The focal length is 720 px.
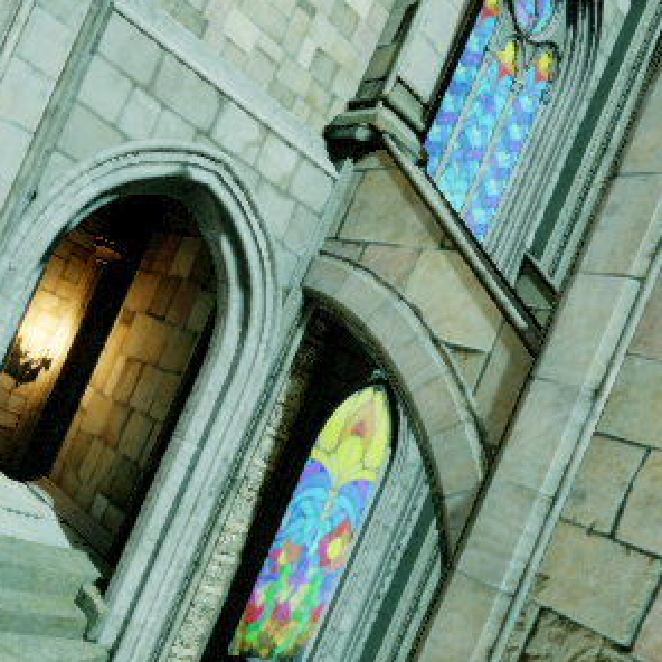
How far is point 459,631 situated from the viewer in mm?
5724

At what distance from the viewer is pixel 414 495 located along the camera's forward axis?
11.2 metres

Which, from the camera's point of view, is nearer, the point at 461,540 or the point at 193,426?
the point at 461,540

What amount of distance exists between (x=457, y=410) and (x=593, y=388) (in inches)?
44.3

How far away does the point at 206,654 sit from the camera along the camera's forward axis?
344 inches

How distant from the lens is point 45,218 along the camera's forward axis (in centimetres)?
617

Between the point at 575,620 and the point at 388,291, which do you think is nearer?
the point at 575,620

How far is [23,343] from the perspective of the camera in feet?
39.0

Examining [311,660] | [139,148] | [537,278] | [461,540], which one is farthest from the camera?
[537,278]

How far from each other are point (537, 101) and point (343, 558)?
768cm

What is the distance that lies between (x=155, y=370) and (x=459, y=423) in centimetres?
588

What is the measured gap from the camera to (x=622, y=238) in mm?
6219

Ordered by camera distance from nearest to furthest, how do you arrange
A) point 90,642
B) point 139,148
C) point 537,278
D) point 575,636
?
point 575,636, point 139,148, point 90,642, point 537,278

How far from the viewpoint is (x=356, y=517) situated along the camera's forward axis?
1091 centimetres

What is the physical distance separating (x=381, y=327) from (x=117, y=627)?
4.49m

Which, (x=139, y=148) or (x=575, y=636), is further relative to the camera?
(x=139, y=148)

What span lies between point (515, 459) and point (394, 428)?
16.5ft

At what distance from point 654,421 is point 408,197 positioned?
11.4 ft

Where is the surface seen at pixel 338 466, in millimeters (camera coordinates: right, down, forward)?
(41, 2404, 12779)

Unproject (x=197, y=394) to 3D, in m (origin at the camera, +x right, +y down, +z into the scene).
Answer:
(-1.58, 0.75, 8.14)

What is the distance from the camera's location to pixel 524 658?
5461 mm

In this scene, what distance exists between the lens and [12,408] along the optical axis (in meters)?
11.9

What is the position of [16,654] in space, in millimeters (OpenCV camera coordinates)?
(-3107, 3221, 6481)
